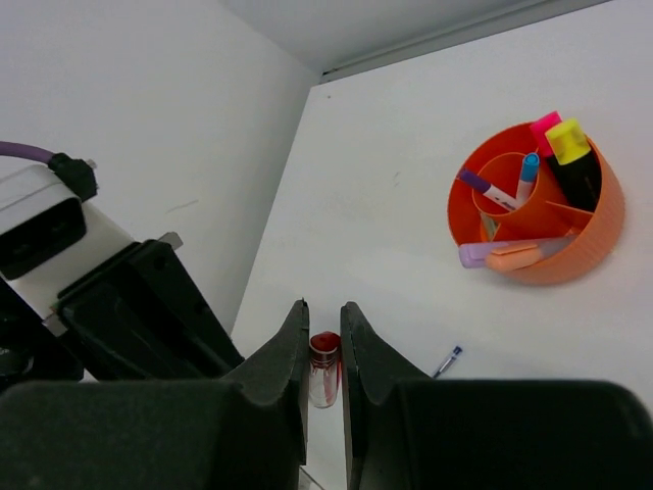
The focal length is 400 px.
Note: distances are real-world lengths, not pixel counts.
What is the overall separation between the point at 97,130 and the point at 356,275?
565 mm

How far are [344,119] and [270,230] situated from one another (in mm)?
280

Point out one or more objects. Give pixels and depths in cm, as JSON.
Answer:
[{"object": "blue pen", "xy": [528, 169], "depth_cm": 33.8}, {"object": "red pen cap", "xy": [324, 359], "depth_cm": 13.7}, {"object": "purple pen", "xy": [480, 186], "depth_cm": 37.7}, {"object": "tub", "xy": [587, 240], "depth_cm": 33.3}, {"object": "orange marker", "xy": [522, 253], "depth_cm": 34.4}, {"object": "lilac marker", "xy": [478, 255], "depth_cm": 36.0}]

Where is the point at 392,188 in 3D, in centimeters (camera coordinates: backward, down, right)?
(-63.9, -9.8, 9.2)

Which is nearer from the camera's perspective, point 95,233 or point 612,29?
point 95,233

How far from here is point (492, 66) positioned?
0.559m

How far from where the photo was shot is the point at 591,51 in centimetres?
46.0

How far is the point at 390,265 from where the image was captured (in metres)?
0.597

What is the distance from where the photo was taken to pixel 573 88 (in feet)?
1.516

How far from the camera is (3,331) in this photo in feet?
0.835

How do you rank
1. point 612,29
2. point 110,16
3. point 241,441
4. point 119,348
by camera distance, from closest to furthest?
point 241,441 → point 119,348 → point 612,29 → point 110,16

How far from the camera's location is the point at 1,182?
0.545 feet

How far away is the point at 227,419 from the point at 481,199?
0.386 m

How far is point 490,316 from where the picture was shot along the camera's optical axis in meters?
0.462

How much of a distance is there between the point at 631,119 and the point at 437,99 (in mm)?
276

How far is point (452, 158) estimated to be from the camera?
56.6 cm

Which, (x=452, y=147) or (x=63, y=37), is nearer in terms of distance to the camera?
(x=452, y=147)

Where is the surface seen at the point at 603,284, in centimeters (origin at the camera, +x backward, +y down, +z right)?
(-38.7, 3.3, 26.2)
